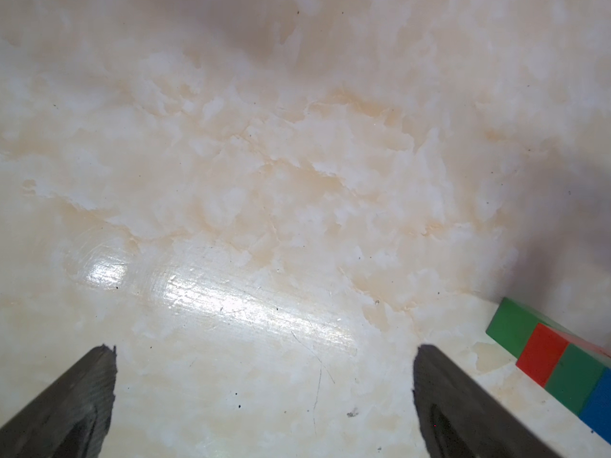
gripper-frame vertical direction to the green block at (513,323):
down
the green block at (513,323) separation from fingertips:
23.9 centimeters
